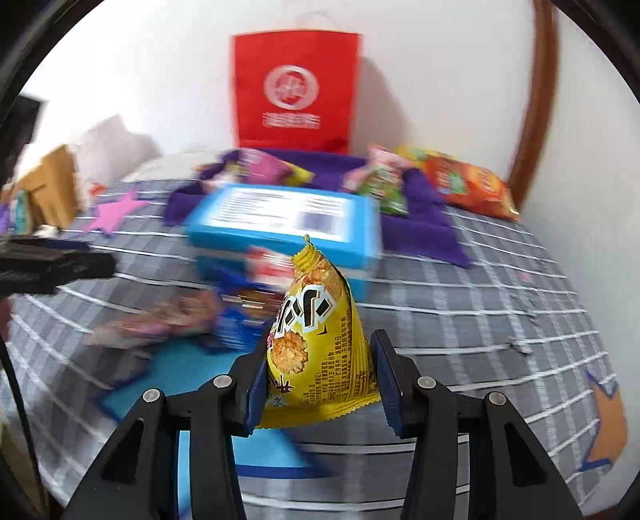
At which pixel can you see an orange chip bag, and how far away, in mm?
(468, 183), 354 mm

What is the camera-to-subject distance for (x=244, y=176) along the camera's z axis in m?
0.265

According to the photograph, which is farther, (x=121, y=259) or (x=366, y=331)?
(x=121, y=259)

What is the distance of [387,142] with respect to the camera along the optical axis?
504 mm

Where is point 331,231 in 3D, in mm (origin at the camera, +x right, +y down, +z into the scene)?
(4, -30, 182)

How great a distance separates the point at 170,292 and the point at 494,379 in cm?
29.1

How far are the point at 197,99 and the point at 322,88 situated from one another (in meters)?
0.333

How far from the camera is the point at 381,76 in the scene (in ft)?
1.306

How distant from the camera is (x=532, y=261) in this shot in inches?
11.21

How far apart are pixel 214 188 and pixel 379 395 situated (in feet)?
1.064

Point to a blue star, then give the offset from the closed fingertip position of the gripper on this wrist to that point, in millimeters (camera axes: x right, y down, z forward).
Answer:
(191, 364), offset (-97, 30, 20)

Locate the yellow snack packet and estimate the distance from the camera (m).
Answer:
(315, 340), 0.082 m

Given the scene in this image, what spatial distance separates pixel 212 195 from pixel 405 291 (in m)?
0.206

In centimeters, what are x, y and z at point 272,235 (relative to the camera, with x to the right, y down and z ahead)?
(-3.8, -2.7, 17.5)

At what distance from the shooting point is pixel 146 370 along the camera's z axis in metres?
0.134

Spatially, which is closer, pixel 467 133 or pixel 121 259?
pixel 121 259

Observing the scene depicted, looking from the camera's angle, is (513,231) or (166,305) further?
(513,231)

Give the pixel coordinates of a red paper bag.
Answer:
(293, 88)

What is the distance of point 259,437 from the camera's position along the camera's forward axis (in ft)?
0.386

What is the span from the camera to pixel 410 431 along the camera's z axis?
0.201 ft

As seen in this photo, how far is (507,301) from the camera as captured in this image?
0.215 m
